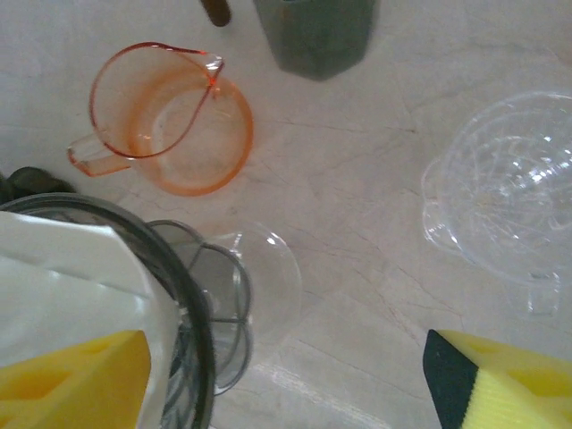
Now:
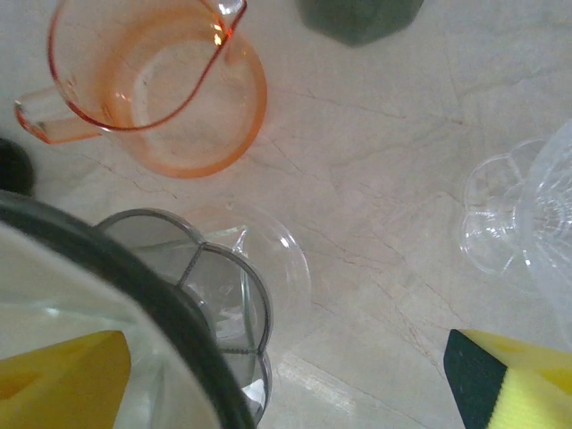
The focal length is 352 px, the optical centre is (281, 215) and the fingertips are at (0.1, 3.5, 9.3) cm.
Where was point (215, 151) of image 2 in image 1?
[216, 172]
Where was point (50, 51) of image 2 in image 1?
[91, 108]
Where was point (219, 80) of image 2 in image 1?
[216, 118]
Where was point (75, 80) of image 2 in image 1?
[109, 127]
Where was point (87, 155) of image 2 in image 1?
[119, 185]
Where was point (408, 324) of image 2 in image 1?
[387, 304]
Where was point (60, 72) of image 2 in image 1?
[98, 122]
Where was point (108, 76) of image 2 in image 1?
[133, 122]
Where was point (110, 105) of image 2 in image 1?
[134, 143]
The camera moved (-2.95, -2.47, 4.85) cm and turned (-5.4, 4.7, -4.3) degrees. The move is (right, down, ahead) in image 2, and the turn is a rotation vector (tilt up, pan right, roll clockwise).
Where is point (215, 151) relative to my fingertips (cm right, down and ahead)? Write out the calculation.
Match in image 1: (216, 172)
Lens distortion: small
Corrected for the turn = (216, 172) rotated by (5.4, -4.7, 4.3) degrees = (189, 131)
Shift in x = 189 - 215 = -26 px
Pixels from centre = 189 - 281 = -92 px
Depth = (focal length * move right - pixels from centre * move ahead) / shift = (352 * (-2.95) - (-92) * 4.85) / (-26) = (-1038.4 - (-446.2)) / (-26) = -592.2 / (-26) = 22.8 cm
Right of the camera = (x - centre x) * depth / focal length = (215 - 281) * 22.8 / 352 = -4.3 cm
Down from the camera = (y - centre y) * depth / focal length = (151 - 215) * 22.8 / 352 = -4.1 cm
Offset = (right, down, depth) - fingertips = (-4.3, -4.1, 22.8) - (0.1, 3.5, 9.3) = (-4.4, -7.6, 13.5) cm
Between the fingers? no
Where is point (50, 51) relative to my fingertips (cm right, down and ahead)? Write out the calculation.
Match in image 1: (91, 108)
Lens distortion: small
Corrected for the turn = (91, 108) rotated by (5.4, -4.7, 4.3) degrees = (55, 48)
Shift in x = 55 - 50 = 5 px, too small to triangulate
Depth by eye ~ 15.3 cm
Right of the camera ~ -10.2 cm
Down from the camera ~ -7.2 cm
Offset = (right, down, depth) - fingertips = (-10.2, -7.2, 15.3) - (0.1, 3.5, 9.3) = (-10.3, -10.7, 6.0) cm
Between the fingers? no
